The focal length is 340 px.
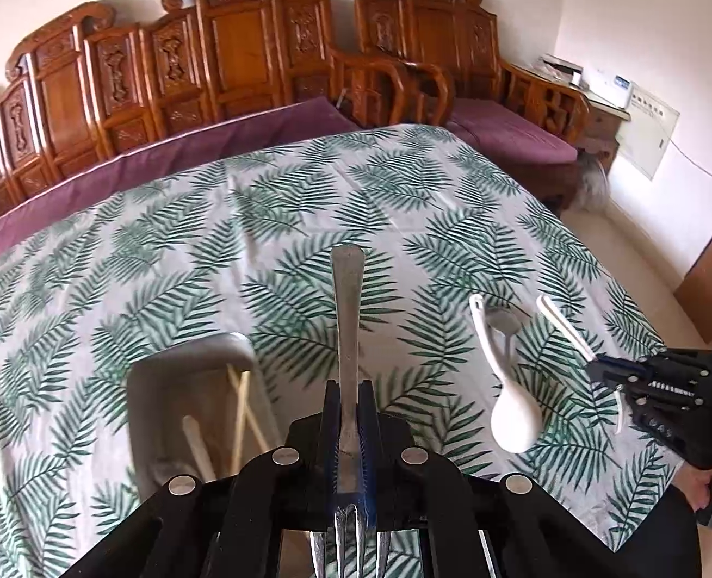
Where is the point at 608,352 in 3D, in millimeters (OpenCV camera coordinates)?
(316, 74, 325)

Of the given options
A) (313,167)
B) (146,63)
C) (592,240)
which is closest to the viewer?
(313,167)

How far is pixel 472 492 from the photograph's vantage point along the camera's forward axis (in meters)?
0.07

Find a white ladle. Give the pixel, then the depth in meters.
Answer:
(505,389), 0.276 meters

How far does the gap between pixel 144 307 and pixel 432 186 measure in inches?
18.35

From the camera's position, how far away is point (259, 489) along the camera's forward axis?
6.5 cm

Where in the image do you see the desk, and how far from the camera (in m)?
[187,242], 0.427 m

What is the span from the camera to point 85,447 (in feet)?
0.75

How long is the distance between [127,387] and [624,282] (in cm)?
165.2

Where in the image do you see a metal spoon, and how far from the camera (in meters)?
(505, 325), 0.350 meters

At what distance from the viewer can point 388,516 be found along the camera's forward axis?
0.06m

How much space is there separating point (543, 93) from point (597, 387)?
131.8 centimetres

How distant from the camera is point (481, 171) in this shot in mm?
585

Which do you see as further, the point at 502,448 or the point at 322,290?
the point at 322,290

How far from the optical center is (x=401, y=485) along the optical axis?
7.1 cm

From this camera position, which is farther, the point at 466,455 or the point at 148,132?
the point at 148,132

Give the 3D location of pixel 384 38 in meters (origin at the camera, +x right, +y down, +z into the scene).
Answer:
(0.121, -1.020, 1.075)

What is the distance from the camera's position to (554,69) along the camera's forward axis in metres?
1.23

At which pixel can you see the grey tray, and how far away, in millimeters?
(143, 405), 243 millimeters

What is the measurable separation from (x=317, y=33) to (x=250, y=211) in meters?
0.99

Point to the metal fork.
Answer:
[348,373]

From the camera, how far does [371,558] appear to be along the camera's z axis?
18.5cm
